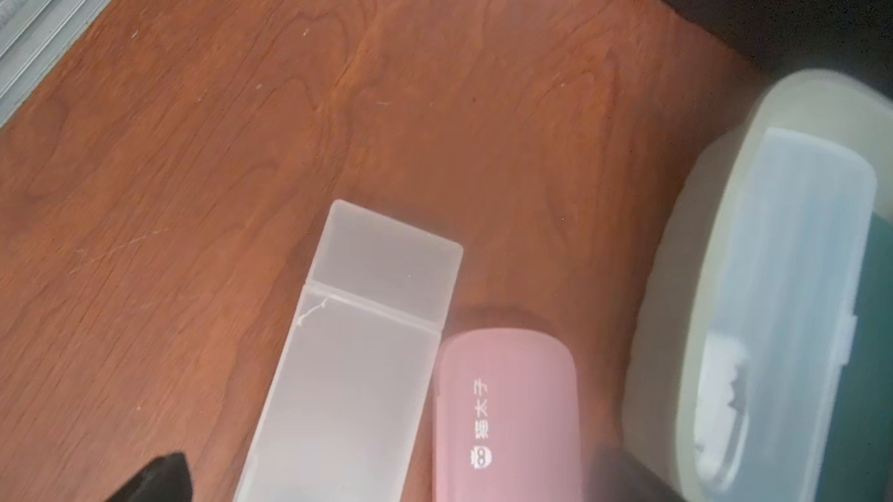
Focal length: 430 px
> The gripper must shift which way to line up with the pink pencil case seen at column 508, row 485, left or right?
Right.
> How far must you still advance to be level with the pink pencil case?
7.3 cm.
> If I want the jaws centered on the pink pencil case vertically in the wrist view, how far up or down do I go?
11.6 cm down.
